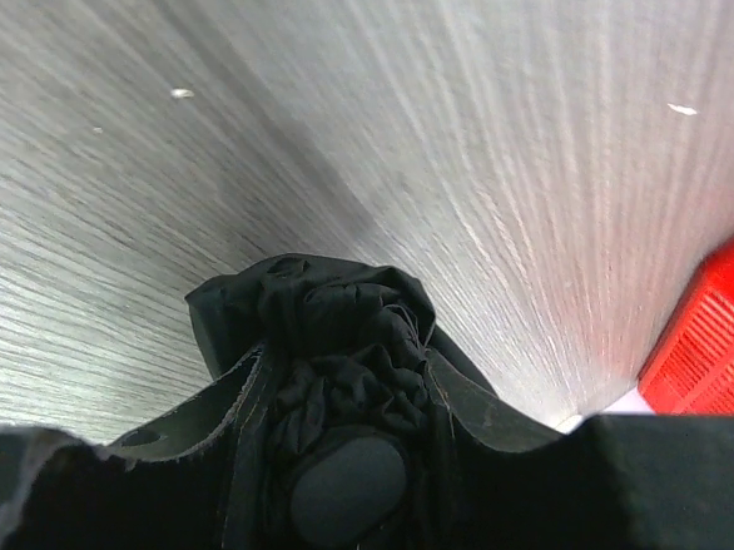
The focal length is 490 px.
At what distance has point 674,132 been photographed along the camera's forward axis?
23.2 cm

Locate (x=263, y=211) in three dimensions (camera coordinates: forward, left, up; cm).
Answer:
(13.7, 2.9, 1.8)

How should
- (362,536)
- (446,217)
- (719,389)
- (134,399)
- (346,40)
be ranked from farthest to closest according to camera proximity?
(719,389), (446,217), (134,399), (346,40), (362,536)

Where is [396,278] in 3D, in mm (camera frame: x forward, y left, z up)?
(127, -8, -1)

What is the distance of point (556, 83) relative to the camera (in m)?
0.164

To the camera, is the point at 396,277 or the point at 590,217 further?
the point at 590,217

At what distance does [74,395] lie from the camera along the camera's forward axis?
0.148 meters

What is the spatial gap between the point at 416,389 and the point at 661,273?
14.45 inches

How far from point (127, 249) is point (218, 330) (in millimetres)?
31

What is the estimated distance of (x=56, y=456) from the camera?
0.035 m

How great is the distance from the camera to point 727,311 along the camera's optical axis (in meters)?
0.421

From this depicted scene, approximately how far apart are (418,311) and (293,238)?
47 millimetres

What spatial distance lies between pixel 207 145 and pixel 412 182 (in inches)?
2.75

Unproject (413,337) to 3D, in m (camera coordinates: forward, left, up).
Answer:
(0.120, -0.011, -0.015)

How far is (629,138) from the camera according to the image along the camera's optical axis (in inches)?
8.46

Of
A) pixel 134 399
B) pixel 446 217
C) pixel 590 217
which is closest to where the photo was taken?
pixel 134 399

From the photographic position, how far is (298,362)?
0.116 m

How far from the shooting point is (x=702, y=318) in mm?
463

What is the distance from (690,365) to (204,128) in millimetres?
586

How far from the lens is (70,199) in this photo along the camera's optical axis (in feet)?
0.348

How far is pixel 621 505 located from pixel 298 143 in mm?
112

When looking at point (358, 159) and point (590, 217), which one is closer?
point (358, 159)

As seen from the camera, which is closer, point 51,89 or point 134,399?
point 51,89
